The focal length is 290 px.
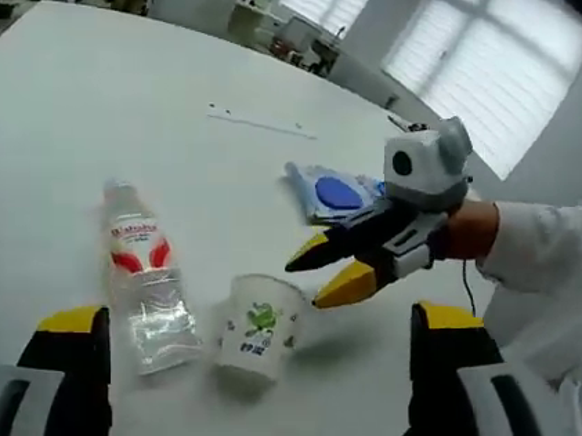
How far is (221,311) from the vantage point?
259 millimetres

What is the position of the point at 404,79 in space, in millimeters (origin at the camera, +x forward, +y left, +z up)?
(2498, -1162, 1328)

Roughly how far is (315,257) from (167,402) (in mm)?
182

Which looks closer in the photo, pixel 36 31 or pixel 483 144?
pixel 36 31

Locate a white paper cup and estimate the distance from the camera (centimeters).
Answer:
(259, 334), 20.1 centimeters

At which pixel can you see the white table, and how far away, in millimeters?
(58,116), 275 millimeters

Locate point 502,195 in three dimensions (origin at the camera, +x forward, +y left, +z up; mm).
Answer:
(1934, -1753, 120)

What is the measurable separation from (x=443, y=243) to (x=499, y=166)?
2356mm

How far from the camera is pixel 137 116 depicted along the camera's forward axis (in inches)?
14.57

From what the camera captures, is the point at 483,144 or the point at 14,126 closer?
the point at 14,126

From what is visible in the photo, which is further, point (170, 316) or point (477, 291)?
point (477, 291)

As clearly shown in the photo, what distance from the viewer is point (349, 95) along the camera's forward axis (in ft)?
4.34

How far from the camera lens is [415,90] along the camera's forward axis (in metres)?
2.43

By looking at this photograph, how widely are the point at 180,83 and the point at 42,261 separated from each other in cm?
45.6

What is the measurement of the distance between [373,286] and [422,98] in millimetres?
2734

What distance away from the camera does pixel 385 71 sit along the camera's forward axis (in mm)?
2640

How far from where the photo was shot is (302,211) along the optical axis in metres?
0.44

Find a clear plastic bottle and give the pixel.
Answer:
[141, 275]

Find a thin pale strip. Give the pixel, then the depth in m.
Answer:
(252,120), 0.559 m

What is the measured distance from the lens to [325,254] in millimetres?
274

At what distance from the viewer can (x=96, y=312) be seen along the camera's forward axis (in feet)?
0.28
